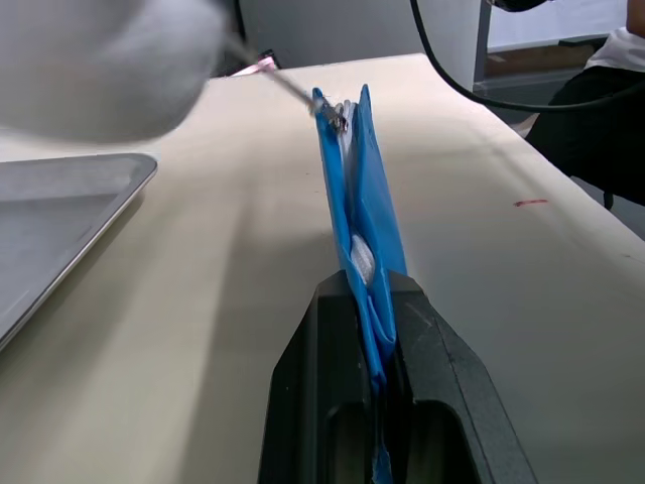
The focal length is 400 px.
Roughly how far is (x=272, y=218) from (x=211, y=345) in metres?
0.103

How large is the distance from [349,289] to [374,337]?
11 millimetres

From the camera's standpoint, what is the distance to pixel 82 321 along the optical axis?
7.89 inches

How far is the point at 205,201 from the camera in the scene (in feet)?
0.956

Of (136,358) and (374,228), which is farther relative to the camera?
(136,358)

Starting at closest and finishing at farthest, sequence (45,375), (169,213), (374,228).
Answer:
(374,228) < (45,375) < (169,213)

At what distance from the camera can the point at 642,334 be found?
0.154m

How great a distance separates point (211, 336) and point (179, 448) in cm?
5.1

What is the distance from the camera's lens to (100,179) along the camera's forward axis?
32.9 cm

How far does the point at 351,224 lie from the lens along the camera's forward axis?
0.090 meters

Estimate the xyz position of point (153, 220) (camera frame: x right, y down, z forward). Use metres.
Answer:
(-0.118, -0.015, 0.277)

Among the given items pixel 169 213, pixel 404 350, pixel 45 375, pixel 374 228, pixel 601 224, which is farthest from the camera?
pixel 169 213

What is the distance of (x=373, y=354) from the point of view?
65mm

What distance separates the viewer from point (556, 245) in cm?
20.4

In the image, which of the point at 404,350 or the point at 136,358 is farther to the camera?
the point at 136,358

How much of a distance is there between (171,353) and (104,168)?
0.221m

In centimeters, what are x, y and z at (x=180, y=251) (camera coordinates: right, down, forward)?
(-8.6, 0.6, 24.2)

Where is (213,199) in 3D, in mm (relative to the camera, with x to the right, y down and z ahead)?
(-80, -31, 293)

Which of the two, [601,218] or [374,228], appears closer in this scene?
[374,228]

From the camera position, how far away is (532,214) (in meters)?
0.230

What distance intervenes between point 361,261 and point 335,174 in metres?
0.031

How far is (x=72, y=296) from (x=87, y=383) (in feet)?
0.225

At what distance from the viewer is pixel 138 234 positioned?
26.4 centimetres
